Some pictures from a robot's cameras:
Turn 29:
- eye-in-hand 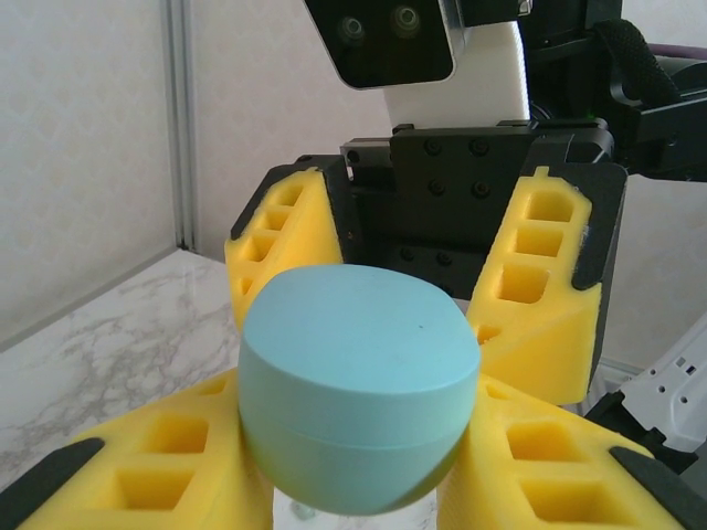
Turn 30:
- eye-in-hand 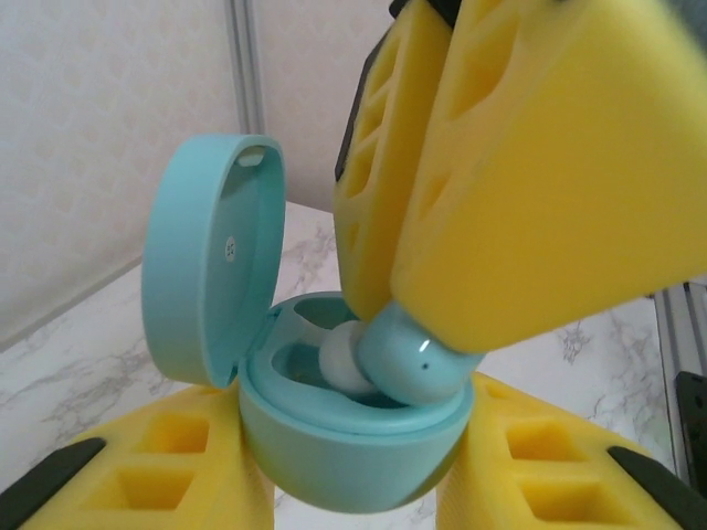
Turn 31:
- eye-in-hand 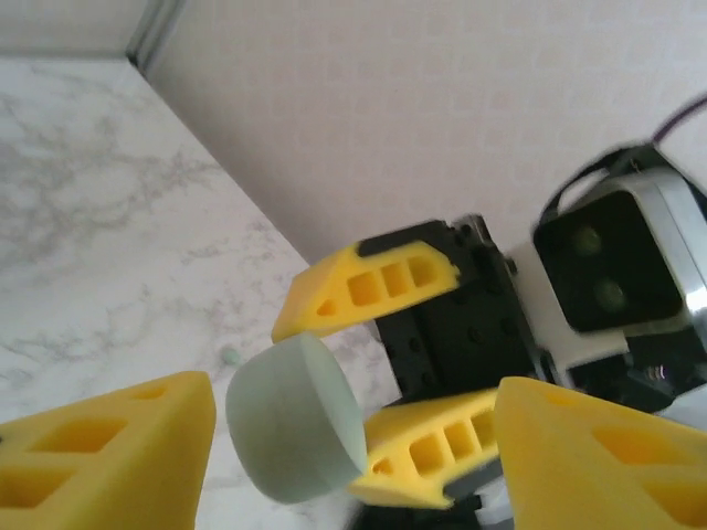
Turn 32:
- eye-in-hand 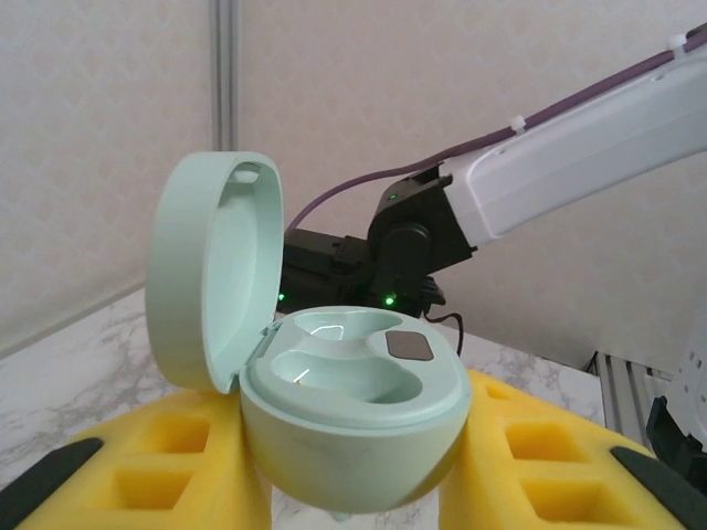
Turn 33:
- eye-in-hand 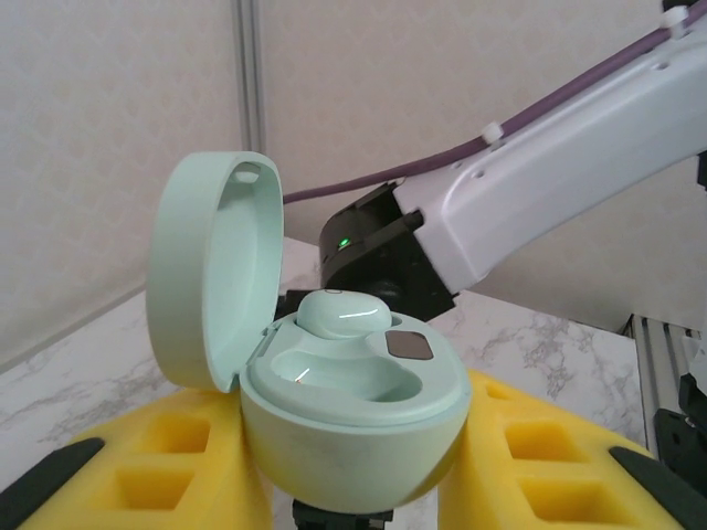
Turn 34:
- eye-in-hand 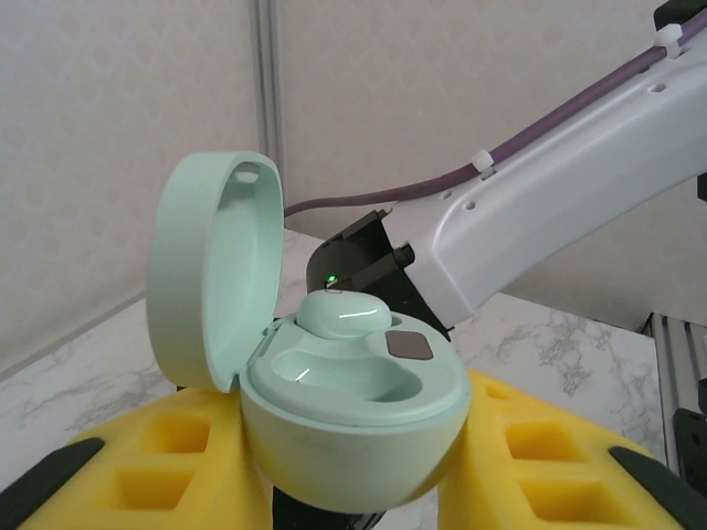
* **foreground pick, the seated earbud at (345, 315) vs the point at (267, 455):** the point at (267, 455)
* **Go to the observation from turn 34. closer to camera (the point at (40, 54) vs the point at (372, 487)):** the point at (372, 487)
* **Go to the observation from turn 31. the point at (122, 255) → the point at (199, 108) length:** 14.9 in
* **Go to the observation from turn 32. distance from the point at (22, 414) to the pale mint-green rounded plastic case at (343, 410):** 21.7 in
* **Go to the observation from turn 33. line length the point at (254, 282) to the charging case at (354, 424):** 2.1 in
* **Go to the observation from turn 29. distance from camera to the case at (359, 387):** 2.2 in
